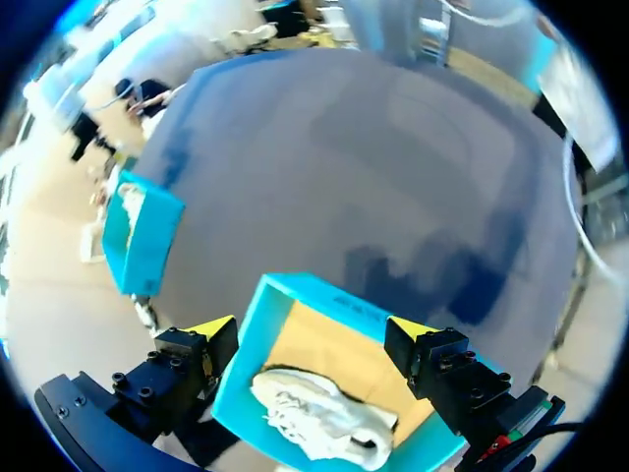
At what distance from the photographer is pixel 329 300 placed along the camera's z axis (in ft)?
0.813

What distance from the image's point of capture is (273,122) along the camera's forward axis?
451 mm

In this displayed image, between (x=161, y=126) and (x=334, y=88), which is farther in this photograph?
(x=161, y=126)

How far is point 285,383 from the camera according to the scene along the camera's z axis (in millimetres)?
291

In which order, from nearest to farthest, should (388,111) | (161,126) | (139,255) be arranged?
(388,111) → (139,255) → (161,126)

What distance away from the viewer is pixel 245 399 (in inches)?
12.13

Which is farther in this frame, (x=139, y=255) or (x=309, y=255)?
(x=139, y=255)

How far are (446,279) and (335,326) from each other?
20.7cm

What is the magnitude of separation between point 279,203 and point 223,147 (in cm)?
26.9

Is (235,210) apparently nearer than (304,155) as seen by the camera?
No

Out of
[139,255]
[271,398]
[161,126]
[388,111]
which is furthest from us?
[161,126]

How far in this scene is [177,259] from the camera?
1.602ft

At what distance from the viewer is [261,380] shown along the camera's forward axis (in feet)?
0.984

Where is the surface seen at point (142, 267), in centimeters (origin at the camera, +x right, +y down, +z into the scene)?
(-47.2, 7.5, 42.9)

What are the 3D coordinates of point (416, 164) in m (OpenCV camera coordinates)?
(0.192, -0.141, 0.333)

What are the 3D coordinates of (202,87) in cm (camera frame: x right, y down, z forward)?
(-48.6, -68.2, 63.6)

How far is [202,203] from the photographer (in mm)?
481

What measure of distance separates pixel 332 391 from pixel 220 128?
71.4cm

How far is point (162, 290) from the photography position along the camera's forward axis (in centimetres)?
50.0

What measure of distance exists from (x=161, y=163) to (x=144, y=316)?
6.493ft

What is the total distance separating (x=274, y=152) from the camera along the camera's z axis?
1.419 feet

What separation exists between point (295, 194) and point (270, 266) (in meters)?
0.149

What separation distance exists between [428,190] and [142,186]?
652 millimetres
